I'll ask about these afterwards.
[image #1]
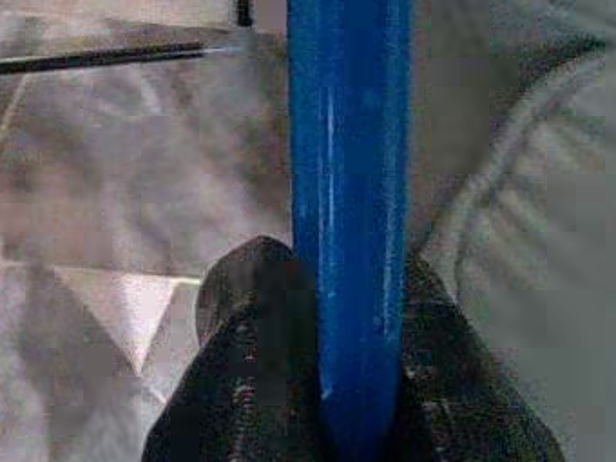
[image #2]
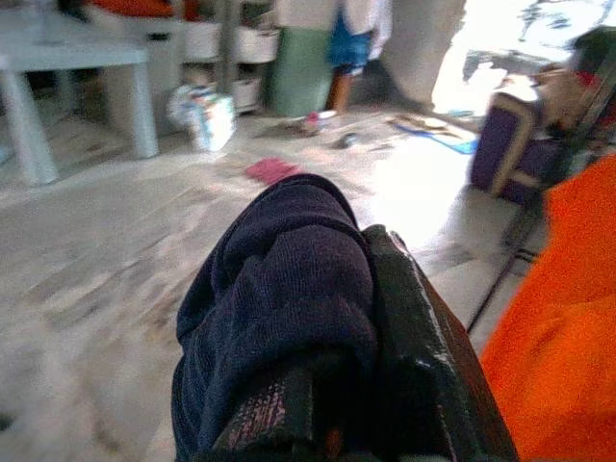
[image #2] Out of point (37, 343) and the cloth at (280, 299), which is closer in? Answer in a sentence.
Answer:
Measured from the camera, the closer of point (37, 343) and the cloth at (280, 299) is the cloth at (280, 299).
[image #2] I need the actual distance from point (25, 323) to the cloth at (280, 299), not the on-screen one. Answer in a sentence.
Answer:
The estimated distance from the cloth at (280, 299) to point (25, 323) is 1130 mm.
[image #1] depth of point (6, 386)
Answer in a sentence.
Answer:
The depth of point (6, 386) is 714 mm.
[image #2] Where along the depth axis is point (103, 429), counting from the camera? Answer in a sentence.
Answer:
The z-distance from the camera to point (103, 429) is 804 mm.
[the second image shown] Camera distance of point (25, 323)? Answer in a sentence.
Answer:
From the lens, point (25, 323) is about 941 mm away.
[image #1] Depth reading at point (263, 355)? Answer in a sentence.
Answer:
Point (263, 355) lies at roughly 68 mm from the camera.
